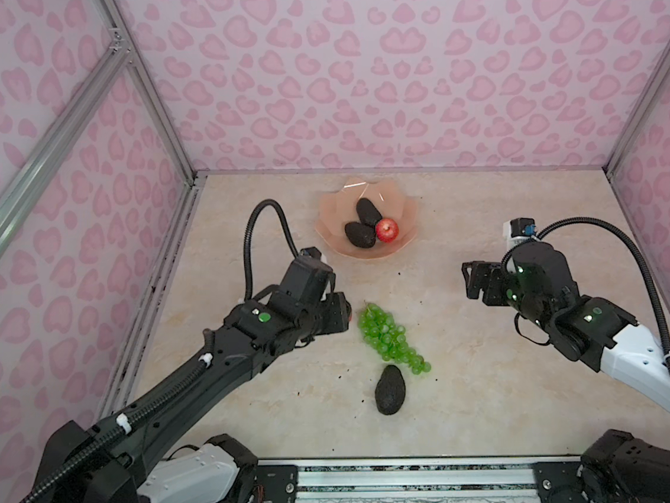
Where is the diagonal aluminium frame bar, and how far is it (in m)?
(115, 54), 0.908 m
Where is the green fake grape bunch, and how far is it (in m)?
(376, 325), 0.907 m
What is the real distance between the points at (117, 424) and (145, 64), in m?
0.84
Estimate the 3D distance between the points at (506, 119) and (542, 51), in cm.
19.4
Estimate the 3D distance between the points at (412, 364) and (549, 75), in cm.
73.0
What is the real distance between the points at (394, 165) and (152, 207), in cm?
64.0
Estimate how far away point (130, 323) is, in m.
1.00
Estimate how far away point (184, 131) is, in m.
1.17
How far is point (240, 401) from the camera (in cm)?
84.9
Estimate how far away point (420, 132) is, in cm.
117.3
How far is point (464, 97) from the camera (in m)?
1.10
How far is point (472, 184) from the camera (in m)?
1.21
